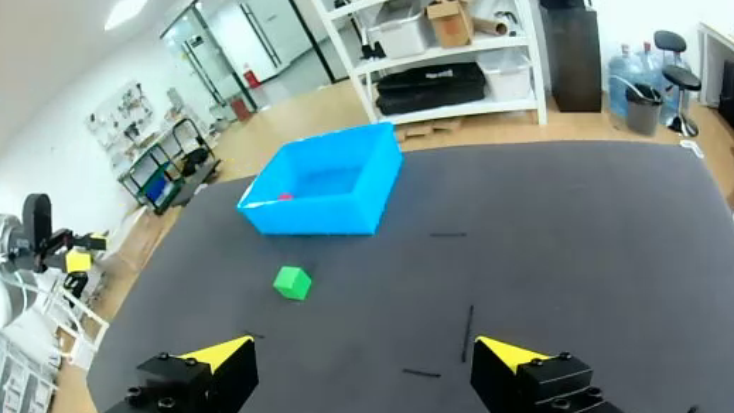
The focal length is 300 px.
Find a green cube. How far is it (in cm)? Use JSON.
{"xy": [292, 283], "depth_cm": 34.9}
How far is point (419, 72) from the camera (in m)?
1.785
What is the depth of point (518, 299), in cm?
26.1
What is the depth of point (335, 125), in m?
2.448
